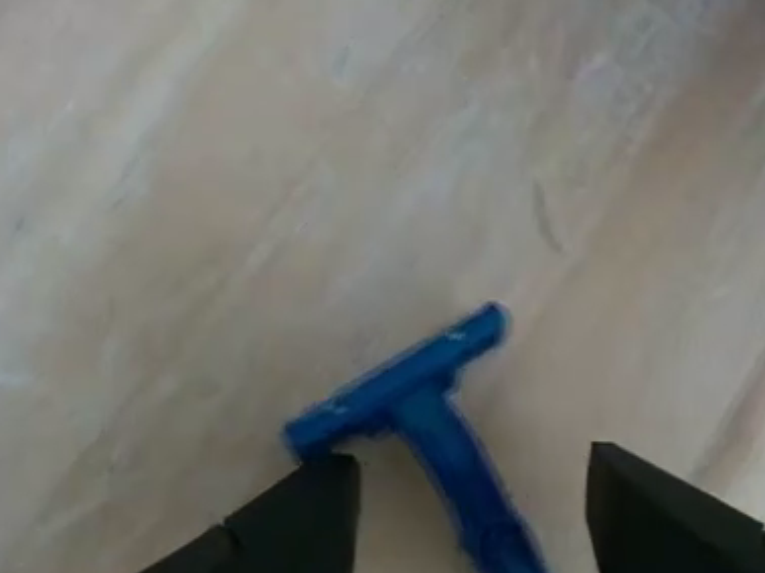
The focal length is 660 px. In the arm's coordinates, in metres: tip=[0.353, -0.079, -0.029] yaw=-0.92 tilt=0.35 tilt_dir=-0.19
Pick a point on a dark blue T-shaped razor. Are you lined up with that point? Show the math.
Dark blue T-shaped razor: pixel (444, 442)
Where the gripper would land: (462, 464)
Gap right in the image: about -0.008 m
Gap up in the image: about 0.008 m
Image right, in the arm's axes = (cos(yaw), sin(yaw)) = (cos(-0.92), sin(-0.92)) = (0.606, -0.796)
Image up, in the arm's axes = (-sin(yaw), cos(yaw)) = (0.796, 0.606)
Move = gap right * image right + gap up * image up = -0.008 * (0.606, -0.796) + 0.008 * (0.796, 0.606) = (0.002, 0.011) m
Goal = tip + move = (0.353, -0.079) + (0.002, 0.011) = (0.355, -0.068) m
Distance to move = sqrt(0.002^2 + 0.011^2) = 0.011 m
Lined up (within 0.02 m)? 0.011 < 0.02, so yes
